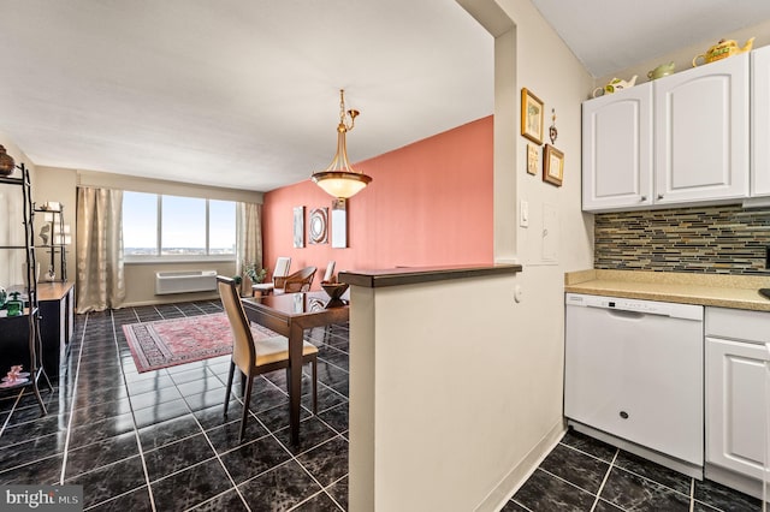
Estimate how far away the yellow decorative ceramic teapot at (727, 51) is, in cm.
165.4
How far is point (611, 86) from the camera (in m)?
2.00
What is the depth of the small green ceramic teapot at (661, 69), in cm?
183.7
